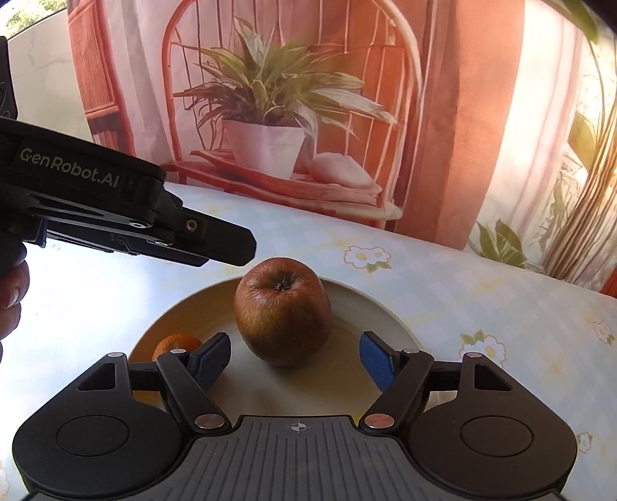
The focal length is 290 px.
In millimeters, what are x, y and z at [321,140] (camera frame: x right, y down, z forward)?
(34, -171, 355)

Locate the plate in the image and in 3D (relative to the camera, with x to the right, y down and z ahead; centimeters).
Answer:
(370, 308), at (5.0, 2.7, 18.9)

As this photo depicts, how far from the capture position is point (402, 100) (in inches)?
10.96

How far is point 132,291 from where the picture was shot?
237 mm

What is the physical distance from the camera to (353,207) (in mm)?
404

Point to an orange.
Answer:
(176, 345)

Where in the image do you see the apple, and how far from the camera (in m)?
[284, 310], 0.154 m

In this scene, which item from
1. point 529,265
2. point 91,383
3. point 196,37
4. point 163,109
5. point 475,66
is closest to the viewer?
point 91,383

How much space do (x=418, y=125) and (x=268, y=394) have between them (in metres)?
0.325

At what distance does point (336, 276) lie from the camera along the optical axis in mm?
249

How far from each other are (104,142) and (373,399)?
2.382ft

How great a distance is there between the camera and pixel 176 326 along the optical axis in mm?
188

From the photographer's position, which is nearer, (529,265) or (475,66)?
(475,66)

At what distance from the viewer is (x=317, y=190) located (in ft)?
1.331

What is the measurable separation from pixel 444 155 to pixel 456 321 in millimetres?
217

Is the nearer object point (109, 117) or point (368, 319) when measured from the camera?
point (368, 319)

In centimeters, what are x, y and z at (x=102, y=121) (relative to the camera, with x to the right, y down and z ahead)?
(-44.0, -33.5, 48.2)

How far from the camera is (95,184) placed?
0.064 metres

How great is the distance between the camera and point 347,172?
374mm

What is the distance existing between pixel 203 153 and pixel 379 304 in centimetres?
42.0
